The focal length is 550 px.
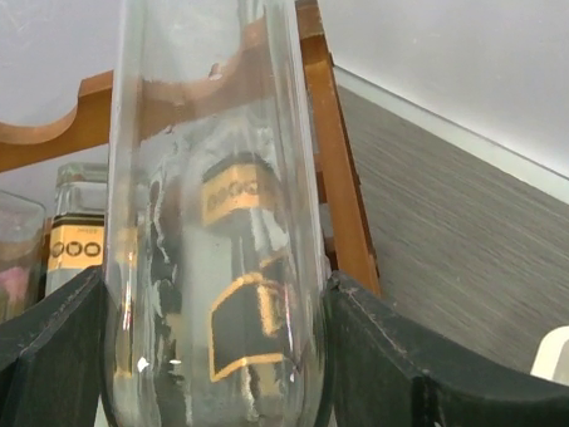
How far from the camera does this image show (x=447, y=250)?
18.46 inches

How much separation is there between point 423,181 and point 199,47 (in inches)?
15.64

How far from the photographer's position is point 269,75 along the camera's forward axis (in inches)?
5.56

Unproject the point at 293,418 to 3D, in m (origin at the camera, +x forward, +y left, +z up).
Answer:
(0.112, -0.002, -0.042)

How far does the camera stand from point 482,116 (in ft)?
1.68

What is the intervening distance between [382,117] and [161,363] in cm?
48.8

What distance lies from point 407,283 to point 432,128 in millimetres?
165

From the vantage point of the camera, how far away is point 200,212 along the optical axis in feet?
0.40

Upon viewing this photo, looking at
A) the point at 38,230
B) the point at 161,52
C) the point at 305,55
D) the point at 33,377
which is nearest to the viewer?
the point at 33,377

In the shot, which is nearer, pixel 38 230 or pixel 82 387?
pixel 82 387

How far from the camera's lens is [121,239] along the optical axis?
0.12m

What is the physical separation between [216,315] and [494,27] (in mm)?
395

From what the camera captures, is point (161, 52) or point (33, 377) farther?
point (161, 52)

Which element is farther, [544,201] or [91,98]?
[544,201]

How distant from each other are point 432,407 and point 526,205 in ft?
1.47

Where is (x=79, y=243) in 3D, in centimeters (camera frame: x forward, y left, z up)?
(31.1, 12.2, -1.7)

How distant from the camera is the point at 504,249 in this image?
1.504 ft

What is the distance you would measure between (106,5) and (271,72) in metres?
0.45

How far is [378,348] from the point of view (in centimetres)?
9.2

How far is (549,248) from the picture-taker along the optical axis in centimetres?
45.1

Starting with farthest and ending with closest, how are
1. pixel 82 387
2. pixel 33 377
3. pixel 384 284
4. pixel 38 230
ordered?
pixel 384 284
pixel 38 230
pixel 82 387
pixel 33 377

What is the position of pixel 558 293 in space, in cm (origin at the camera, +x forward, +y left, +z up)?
(43.0, -20.4, -6.0)

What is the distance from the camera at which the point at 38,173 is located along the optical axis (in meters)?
0.39
